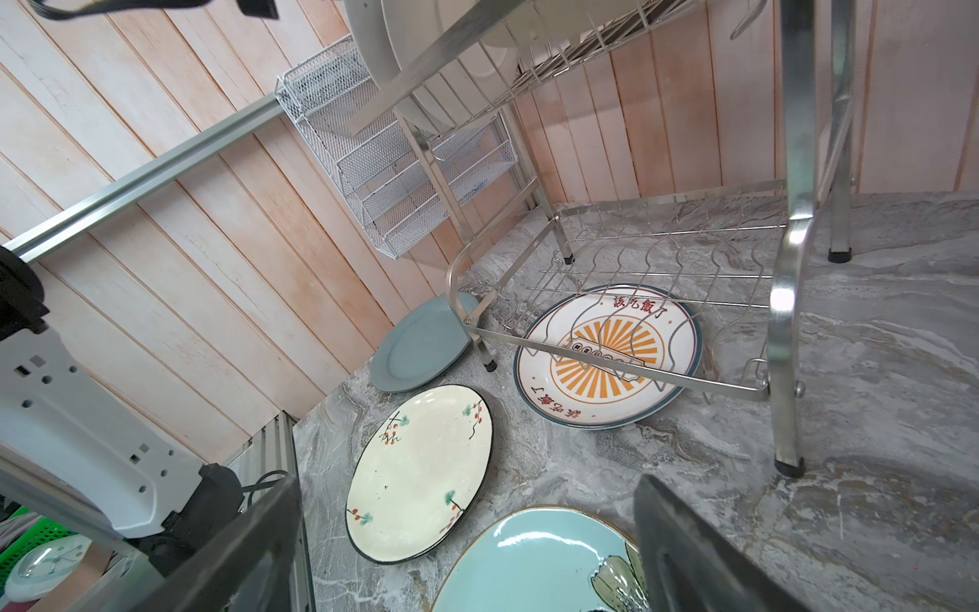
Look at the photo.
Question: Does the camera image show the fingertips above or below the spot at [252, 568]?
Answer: above

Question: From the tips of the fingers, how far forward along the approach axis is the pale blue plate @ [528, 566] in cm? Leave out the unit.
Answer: 9.7

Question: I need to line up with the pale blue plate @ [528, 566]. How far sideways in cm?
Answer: 4.7 to the right

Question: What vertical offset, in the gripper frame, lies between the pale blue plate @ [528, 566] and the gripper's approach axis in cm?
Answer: 21.6 down

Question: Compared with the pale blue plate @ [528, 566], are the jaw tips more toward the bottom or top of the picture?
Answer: top

